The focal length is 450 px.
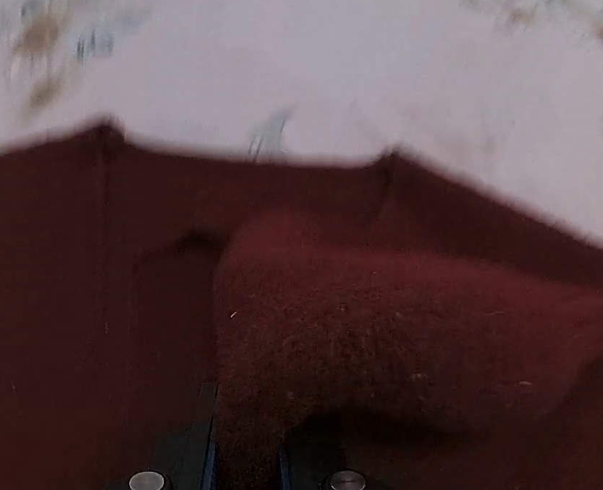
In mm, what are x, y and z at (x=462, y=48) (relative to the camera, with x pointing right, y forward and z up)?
(124, 301, 149)

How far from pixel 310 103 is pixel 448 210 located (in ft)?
0.367

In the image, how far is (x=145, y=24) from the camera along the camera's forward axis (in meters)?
0.334

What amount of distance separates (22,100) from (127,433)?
0.284 meters

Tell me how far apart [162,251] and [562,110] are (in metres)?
0.279

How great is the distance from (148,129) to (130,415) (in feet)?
0.580

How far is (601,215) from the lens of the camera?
225mm

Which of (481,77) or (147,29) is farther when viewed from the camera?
(147,29)

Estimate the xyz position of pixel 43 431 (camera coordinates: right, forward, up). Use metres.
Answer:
(-0.116, 0.165, -0.084)

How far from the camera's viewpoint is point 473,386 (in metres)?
0.116

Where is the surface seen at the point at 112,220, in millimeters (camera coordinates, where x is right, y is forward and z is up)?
(-99, 222, 14)

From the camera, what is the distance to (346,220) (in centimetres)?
21.7

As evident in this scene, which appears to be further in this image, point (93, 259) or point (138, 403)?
point (93, 259)

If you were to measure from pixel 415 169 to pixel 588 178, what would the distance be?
0.406 ft

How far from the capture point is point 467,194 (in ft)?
0.713

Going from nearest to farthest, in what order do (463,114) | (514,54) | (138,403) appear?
(138,403) < (463,114) < (514,54)

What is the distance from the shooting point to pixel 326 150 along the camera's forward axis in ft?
0.821

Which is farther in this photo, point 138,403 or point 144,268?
point 144,268

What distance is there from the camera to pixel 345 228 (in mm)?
212

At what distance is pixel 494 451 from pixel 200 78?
279mm

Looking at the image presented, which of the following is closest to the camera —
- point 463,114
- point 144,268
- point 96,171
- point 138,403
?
point 138,403

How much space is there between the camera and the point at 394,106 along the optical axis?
26.9 centimetres

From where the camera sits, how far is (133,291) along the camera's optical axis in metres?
0.200
